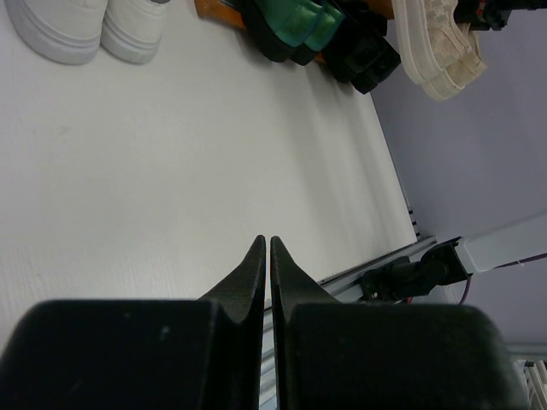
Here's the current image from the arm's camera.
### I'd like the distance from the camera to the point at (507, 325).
Around 795 mm

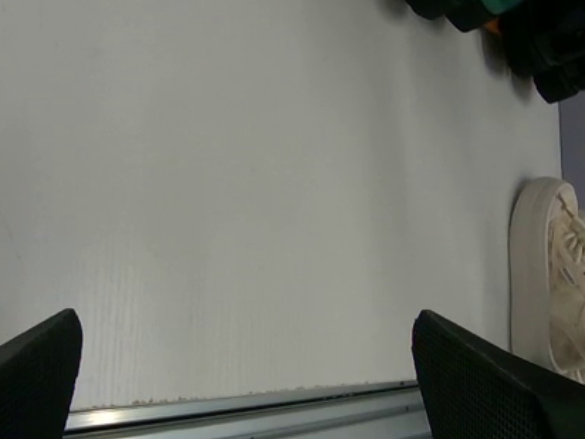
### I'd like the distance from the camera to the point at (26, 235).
Around 301 mm

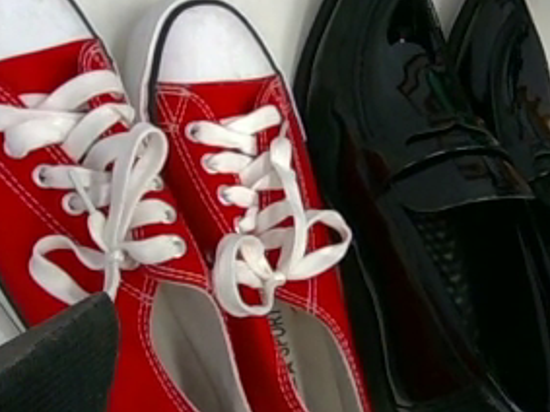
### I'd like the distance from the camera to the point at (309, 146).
Around 427 mm

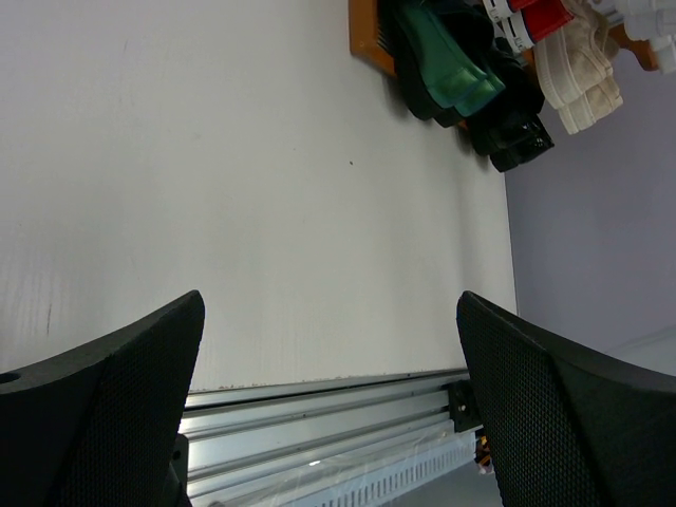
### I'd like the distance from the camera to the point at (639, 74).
Around 835 mm

